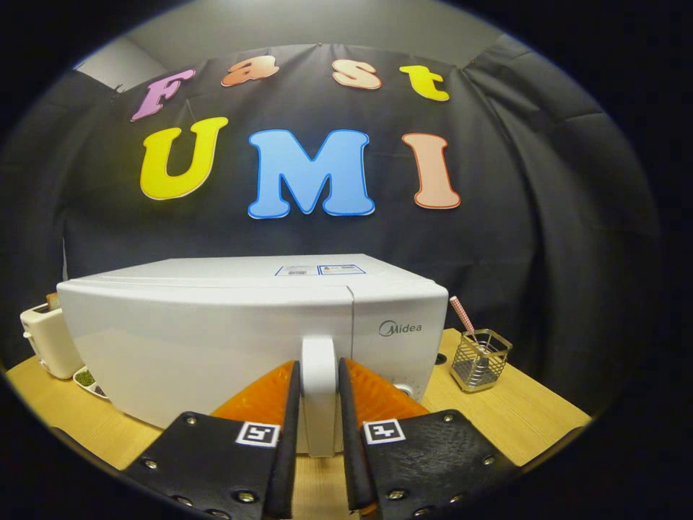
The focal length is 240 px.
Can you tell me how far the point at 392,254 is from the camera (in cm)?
61.6

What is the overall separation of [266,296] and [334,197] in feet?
1.650

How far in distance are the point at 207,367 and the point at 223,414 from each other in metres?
0.078

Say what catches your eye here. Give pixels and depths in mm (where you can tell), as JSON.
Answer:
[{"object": "wooden tabletop", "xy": [499, 419]}, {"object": "white microwave", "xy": [224, 339], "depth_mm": 130}]

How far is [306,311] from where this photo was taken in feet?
0.455

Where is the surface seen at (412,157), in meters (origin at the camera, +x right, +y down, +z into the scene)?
(0.202, -0.344, 0.621)

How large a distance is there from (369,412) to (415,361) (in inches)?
3.45

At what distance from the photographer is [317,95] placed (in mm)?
583

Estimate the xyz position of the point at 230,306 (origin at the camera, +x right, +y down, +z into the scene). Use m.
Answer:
(-0.071, 0.033, 0.131)

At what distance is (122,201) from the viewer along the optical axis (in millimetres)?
491

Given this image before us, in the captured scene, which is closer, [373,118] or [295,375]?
[295,375]

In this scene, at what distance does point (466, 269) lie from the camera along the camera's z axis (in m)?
0.628

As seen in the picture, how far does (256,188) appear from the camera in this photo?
56.9 cm

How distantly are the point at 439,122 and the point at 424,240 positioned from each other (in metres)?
0.493

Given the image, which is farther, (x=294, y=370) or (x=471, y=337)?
(x=471, y=337)

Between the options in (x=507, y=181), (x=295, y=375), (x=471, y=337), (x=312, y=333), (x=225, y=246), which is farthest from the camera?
(x=507, y=181)

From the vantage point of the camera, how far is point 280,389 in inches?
3.77

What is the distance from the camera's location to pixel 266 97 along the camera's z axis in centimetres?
56.1
